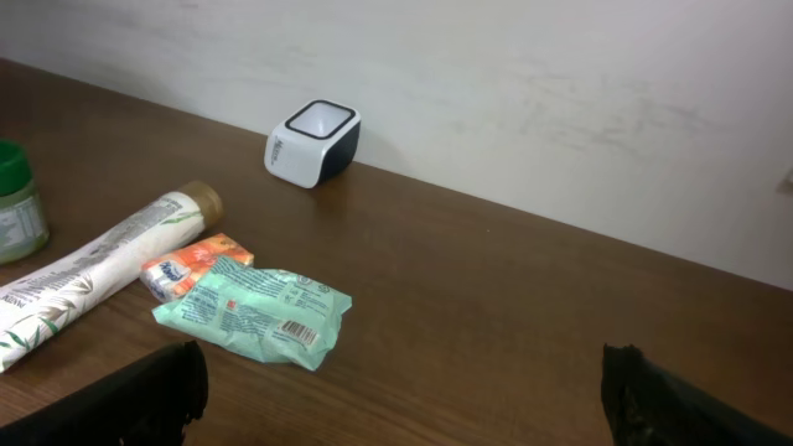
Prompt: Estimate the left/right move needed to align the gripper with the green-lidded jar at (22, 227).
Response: 29.8 centimetres to the left

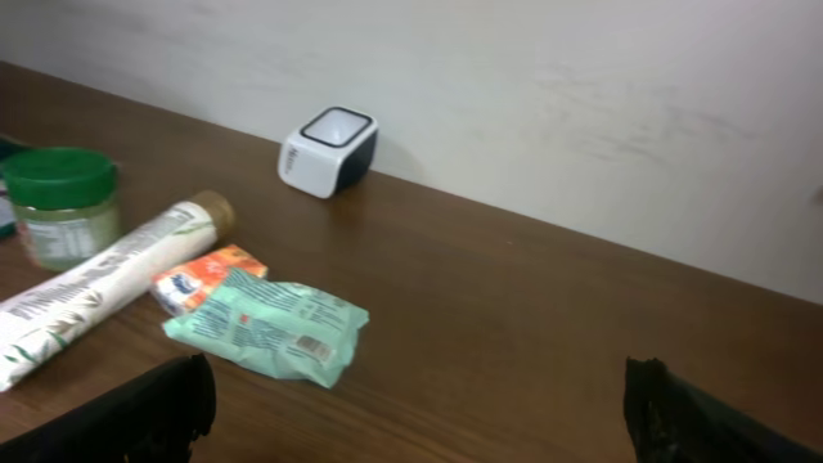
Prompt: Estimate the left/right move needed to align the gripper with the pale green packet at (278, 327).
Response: 9.1 centimetres to the left

